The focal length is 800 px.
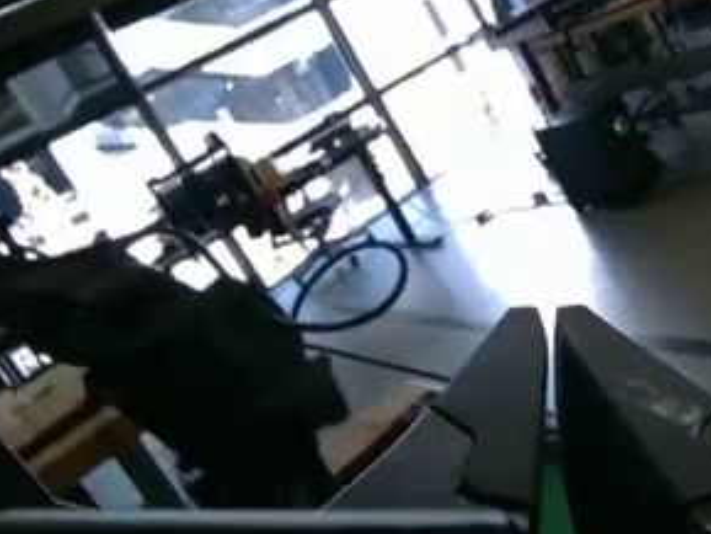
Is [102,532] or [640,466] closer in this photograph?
[102,532]

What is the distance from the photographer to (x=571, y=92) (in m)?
2.260

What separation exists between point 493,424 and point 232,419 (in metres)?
0.485

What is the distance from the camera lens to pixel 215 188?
2486 mm

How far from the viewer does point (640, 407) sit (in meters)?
0.072

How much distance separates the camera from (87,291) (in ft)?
1.727

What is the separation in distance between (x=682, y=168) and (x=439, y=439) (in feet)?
7.703

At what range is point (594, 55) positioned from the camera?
214.0 cm

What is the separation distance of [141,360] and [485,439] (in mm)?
478

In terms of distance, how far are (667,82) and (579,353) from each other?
2.181 m

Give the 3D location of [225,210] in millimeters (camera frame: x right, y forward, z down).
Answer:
(-382, 2490, -175)

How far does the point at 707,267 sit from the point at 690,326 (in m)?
0.228

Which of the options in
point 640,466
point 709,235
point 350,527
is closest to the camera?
point 350,527

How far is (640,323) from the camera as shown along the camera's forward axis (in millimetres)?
1666

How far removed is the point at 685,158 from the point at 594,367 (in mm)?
2359

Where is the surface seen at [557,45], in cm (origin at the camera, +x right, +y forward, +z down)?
(57.4, 218.0, -63.2)

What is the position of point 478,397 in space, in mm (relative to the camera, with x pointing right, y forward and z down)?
(12, 76, 12)

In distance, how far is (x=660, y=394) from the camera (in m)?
0.074

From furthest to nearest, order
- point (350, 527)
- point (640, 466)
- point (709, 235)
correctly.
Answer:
point (709, 235) → point (640, 466) → point (350, 527)

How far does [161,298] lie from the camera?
531 millimetres

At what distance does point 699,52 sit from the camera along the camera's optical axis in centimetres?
194.8

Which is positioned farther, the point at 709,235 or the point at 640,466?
the point at 709,235
